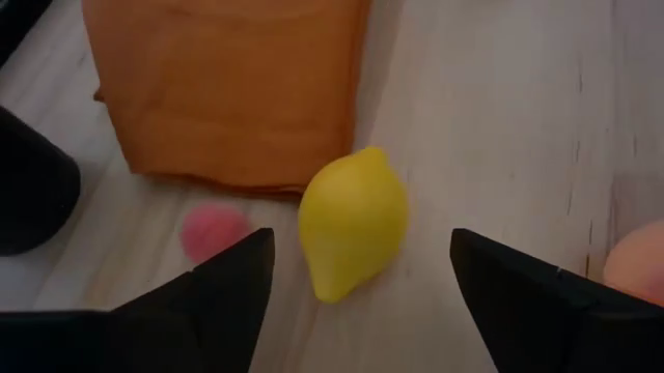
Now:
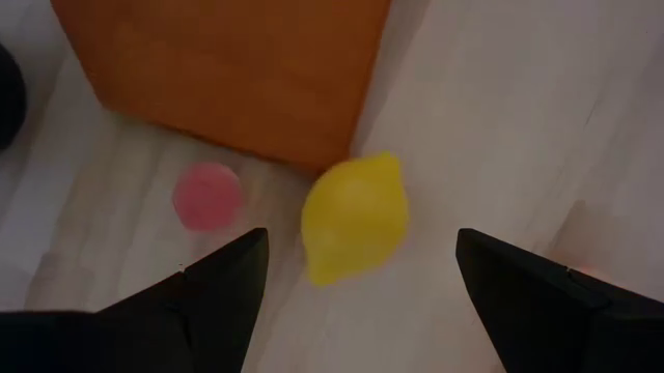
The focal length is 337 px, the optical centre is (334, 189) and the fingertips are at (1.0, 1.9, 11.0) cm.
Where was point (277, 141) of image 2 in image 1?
[277, 171]
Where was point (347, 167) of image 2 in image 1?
[336, 164]
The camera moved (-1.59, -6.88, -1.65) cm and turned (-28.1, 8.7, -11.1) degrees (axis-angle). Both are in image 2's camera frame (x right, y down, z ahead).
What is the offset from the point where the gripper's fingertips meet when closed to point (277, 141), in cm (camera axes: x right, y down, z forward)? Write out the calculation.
Match in image 1: (277, 171)
Lens distortion: small
Without the rotation = (277, 171) rotated by (28.1, -8.7, 11.1) degrees = (230, -39)
Parallax in y = -39 - 141 = -180 px
Pixels from centre = -39 - 189 = -228 px
Depth = (focal length * move down - pixels from centre * move ahead) / parallax = (337 * (-6.88) - (-228) * (-1.65)) / (-180) = (-2318.56 - 376.2) / (-180) = -2694.76 / (-180) = 15.0 cm
Right of the camera = (x - centre x) * depth / focal length = (277 - 334) * 15.0 / 337 = -2.5 cm
Down from the camera = (y - centre y) * depth / focal length = (141 - 189) * 15.0 / 337 = -2.1 cm
Offset = (right, down, depth) - fingertips = (-2.5, -2.1, 15.0) - (1.0, 1.9, 11.0) = (-3.5, -4.0, 4.0) cm
If I closed now, would that point be between the fingertips? no
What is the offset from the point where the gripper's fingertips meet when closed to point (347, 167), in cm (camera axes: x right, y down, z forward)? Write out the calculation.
Match in image 1: (336, 164)
Lens distortion: small
Without the rotation = (336, 164) rotated by (28.1, -8.7, 11.1) degrees = (304, -29)
Parallax in y = -29 - 167 = -196 px
Pixels from centre = -29 - 189 = -218 px
Depth = (focal length * move down - pixels from centre * move ahead) / parallax = (337 * (-6.88) - (-218) * (-1.65)) / (-196) = (-2318.56 - 359.7) / (-196) = -2678.26 / (-196) = 13.7 cm
Right of the camera = (x - centre x) * depth / focal length = (347 - 334) * 13.7 / 337 = 0.5 cm
Down from the camera = (y - centre y) * depth / focal length = (167 - 189) * 13.7 / 337 = -0.9 cm
Offset = (right, down, depth) - fingertips = (0.5, -0.9, 13.7) - (1.0, 1.9, 11.0) = (-0.5, -2.8, 2.7) cm
If I closed now, would that point be between the fingertips? no
